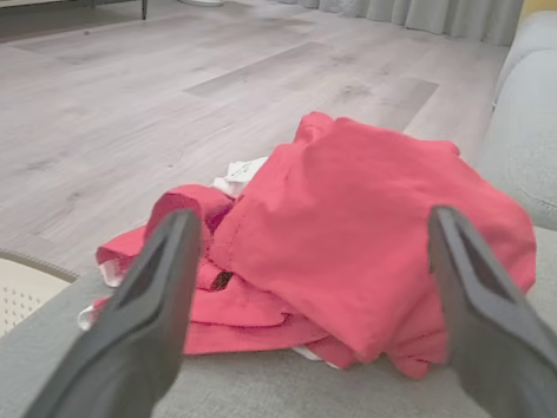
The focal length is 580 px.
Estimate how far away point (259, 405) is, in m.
0.28
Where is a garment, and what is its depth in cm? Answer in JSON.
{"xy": [343, 245], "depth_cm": 28.6}
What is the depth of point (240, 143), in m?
1.56
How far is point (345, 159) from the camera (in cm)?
29.4
